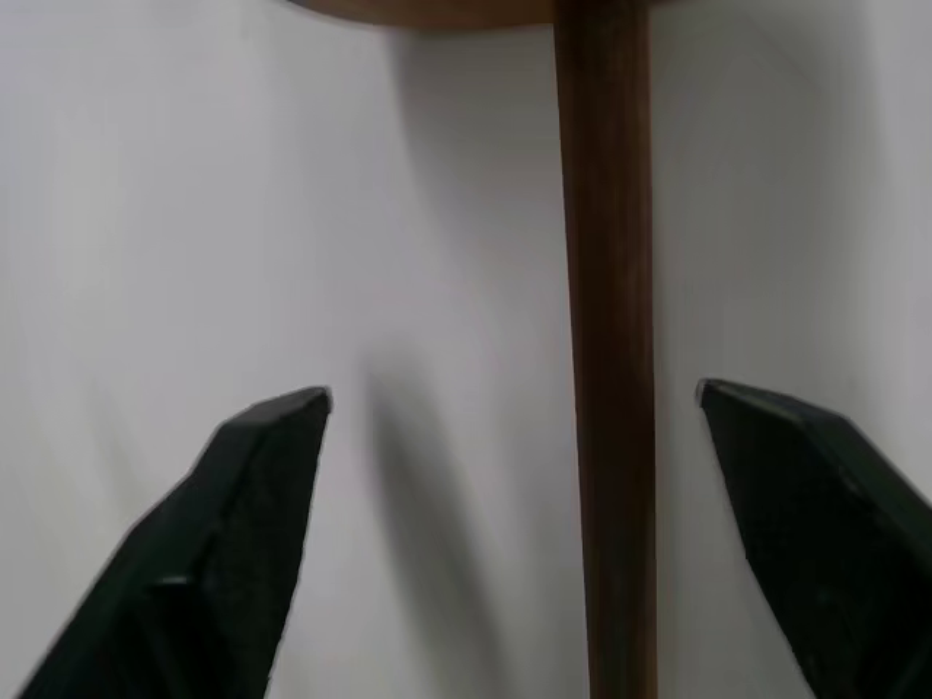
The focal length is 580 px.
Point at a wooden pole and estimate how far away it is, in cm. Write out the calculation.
Pixel: (605, 351)
Edges: (573, 350), (653, 347)
Apparent size = √((653 − 573)² + (350 − 347)²) = 80 px
True size ≈ 1.2 cm
Depth = focal length × true size ÷ apparent size = 580 × 1.2 ÷ 80 = 8.7 cm
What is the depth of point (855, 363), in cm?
10.7
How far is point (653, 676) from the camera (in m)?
0.100
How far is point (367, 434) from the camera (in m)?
0.121
